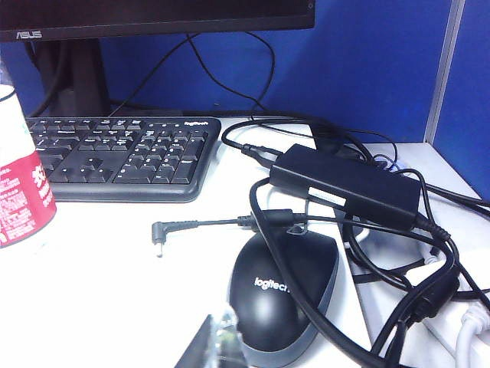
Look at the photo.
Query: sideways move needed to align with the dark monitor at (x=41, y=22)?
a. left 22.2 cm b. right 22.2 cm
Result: a
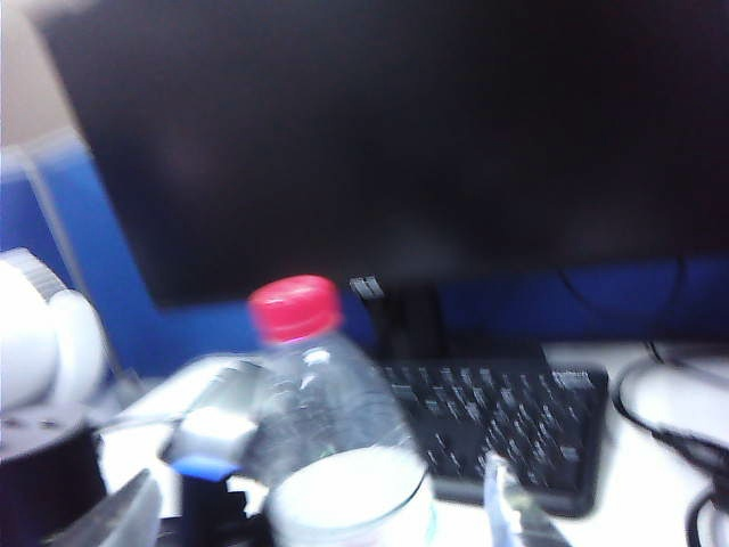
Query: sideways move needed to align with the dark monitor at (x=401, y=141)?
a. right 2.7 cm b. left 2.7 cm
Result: a
